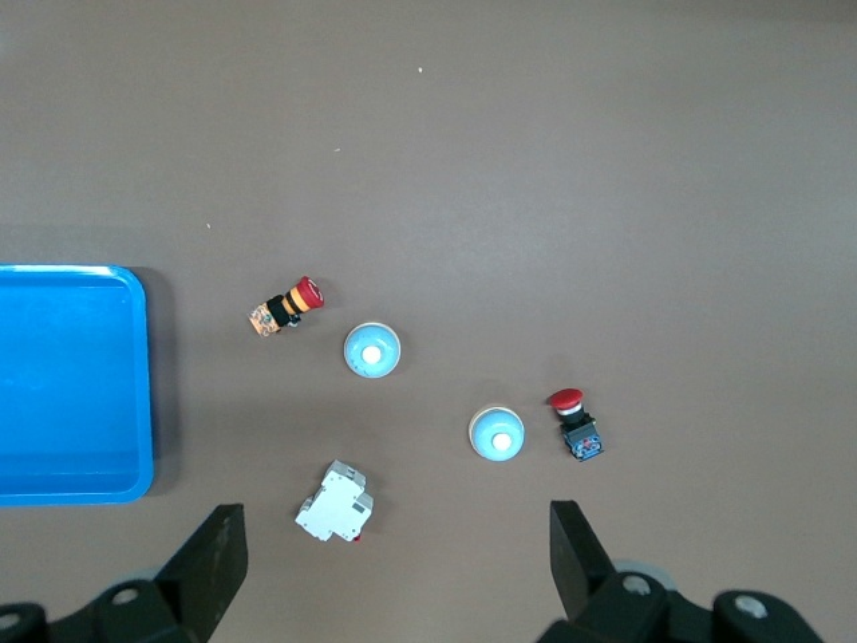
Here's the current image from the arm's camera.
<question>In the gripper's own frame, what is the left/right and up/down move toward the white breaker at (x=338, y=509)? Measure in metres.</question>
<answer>Left by 0.090 m, then down by 0.194 m</answer>
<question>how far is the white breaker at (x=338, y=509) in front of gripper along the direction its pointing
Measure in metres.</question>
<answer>0.394 m</answer>
